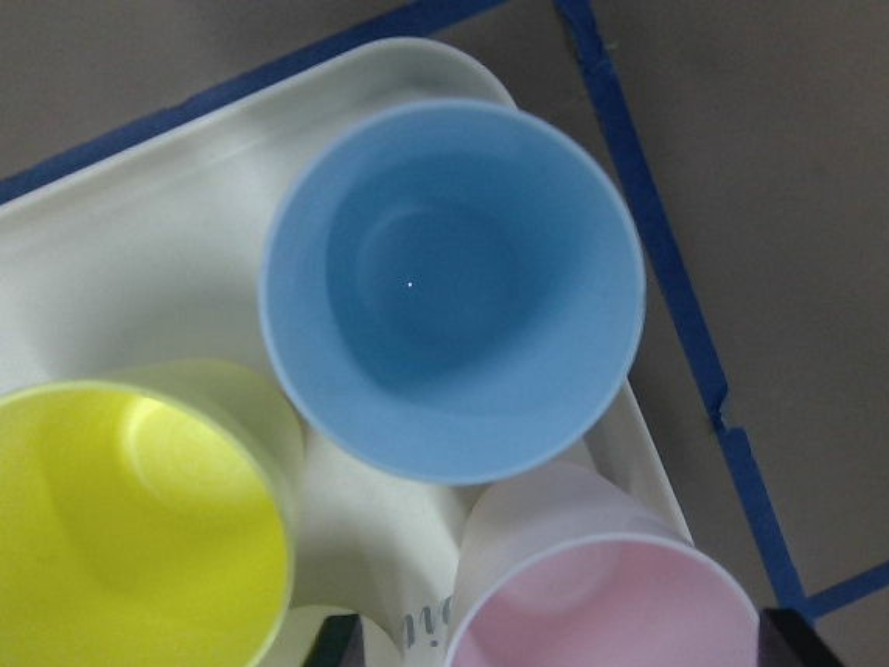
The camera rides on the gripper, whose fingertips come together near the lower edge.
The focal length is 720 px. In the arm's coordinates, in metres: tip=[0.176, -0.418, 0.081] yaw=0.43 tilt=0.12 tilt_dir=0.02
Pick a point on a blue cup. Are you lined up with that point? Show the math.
Blue cup: at (454, 275)
Where the gripper would land: (512, 509)
Error right in the image ≈ -0.017 m
Error up in the image ≈ 0.077 m
Image right, in the arm's axes = (cos(yaw), sin(yaw)) = (cos(0.43), sin(0.43)) = (0.909, 0.417)
Image up, in the arm's axes = (-sin(yaw), cos(yaw)) = (-0.417, 0.909)
Move = error right × image right + error up × image up = -0.017 × (0.909, 0.417) + 0.077 × (-0.417, 0.909) = (-0.048, 0.063) m
New position = tip + move = (0.176, -0.418) + (-0.048, 0.063) = (0.128, -0.355) m
Length of the move = √((-0.048)² + 0.063²) = 0.079 m
Lined up (within 0.02 m)? 0.079 ≥ 0.02, so no
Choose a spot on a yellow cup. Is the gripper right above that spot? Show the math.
Yellow cup: at (146, 478)
Where the gripper would land: (512, 509)
Error right in the image ≈ -0.110 m
Error up in the image ≈ 0.021 m
Image right, in the arm's axes = (cos(yaw), sin(yaw)) = (cos(0.43), sin(0.43)) = (0.909, 0.417)
Image up, in the arm's axes = (-sin(yaw), cos(yaw)) = (-0.417, 0.909)
Move = error right × image right + error up × image up = -0.110 × (0.909, 0.417) + 0.021 × (-0.417, 0.909) = (-0.109, -0.027) m
New position = tip + move = (0.176, -0.418) + (-0.109, -0.027) = (0.067, -0.445) m
Length of the move = √((-0.109)² + (-0.027)²) = 0.112 m
Lined up (within 0.02 m)? 0.112 ≥ 0.02, so no
